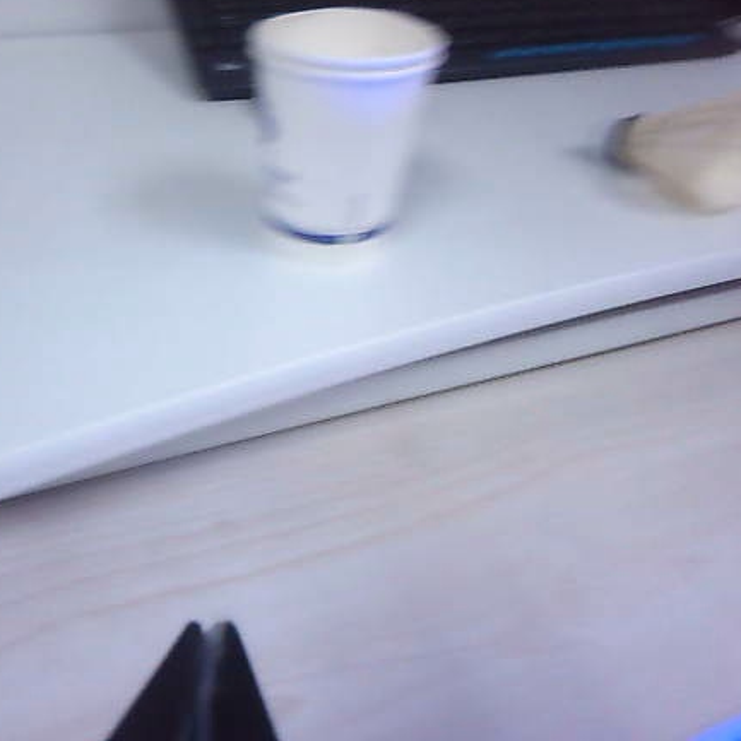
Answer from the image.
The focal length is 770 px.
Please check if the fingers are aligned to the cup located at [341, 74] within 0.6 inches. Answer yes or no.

No

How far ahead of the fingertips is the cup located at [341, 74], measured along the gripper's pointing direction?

22.6 centimeters

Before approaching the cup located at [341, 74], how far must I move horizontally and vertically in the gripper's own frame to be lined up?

2.6 centimeters right / 2.5 centimeters up

